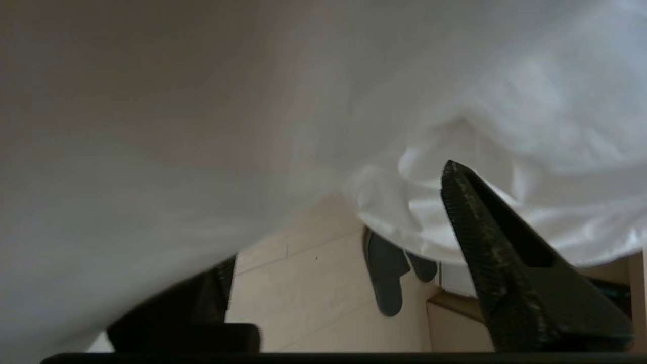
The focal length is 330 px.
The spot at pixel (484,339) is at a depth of 0.840 metres.
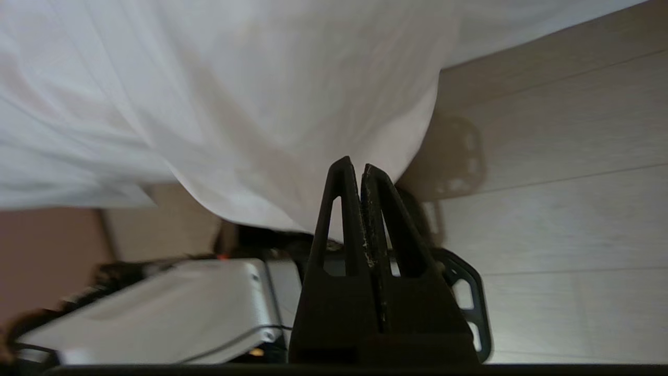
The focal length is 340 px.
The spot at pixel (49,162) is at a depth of 0.483 metres.
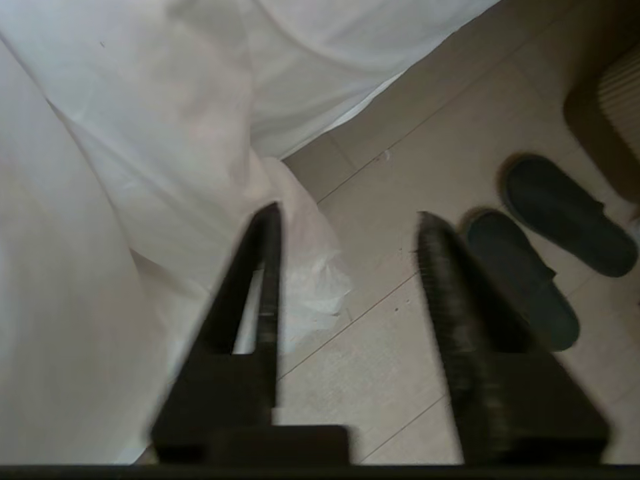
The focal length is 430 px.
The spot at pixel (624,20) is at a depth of 0.758 metres.
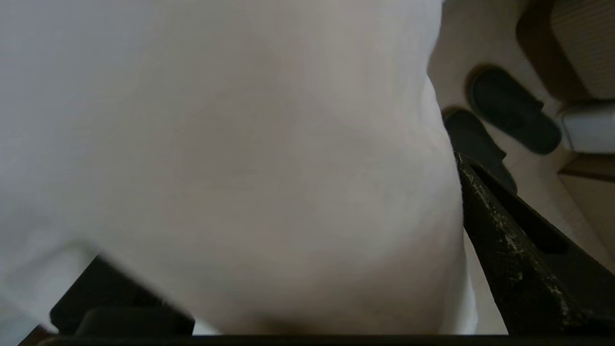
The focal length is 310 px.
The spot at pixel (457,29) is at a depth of 0.693 metres.
